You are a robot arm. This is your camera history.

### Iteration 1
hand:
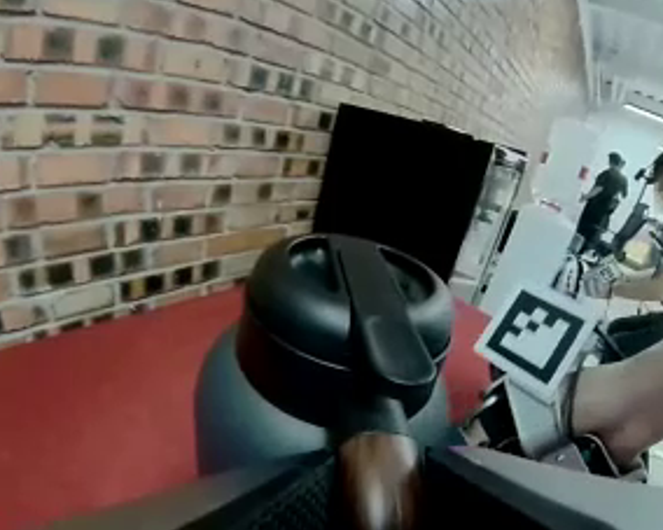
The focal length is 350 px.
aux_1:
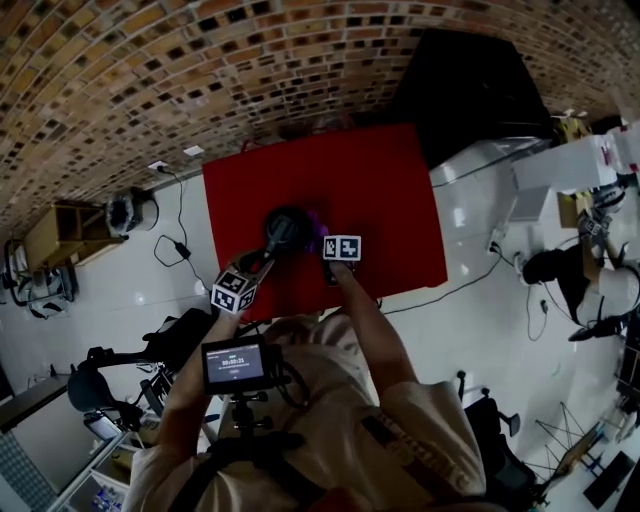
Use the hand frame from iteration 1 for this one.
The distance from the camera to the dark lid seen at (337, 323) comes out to 112 millimetres.

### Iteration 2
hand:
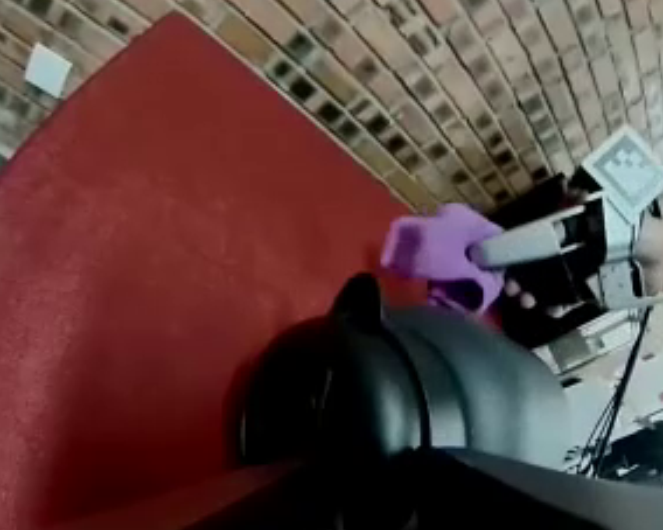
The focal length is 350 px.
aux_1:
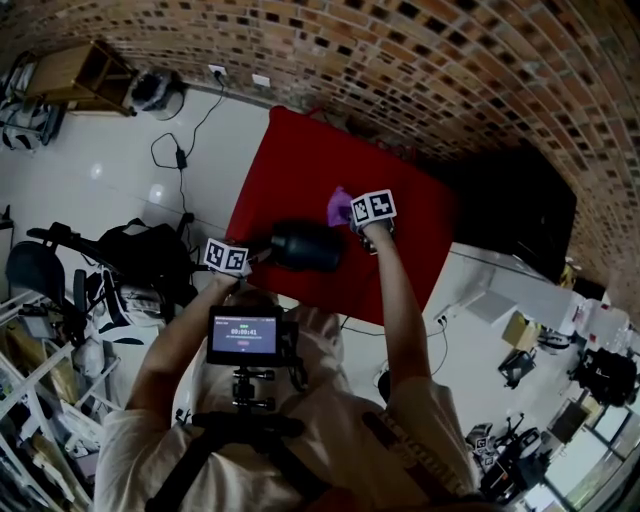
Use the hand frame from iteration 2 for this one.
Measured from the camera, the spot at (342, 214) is 397 millimetres away.
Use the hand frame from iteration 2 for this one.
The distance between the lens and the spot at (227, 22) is 553 millimetres.
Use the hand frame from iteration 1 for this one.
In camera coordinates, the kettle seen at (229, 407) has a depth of 123 millimetres.
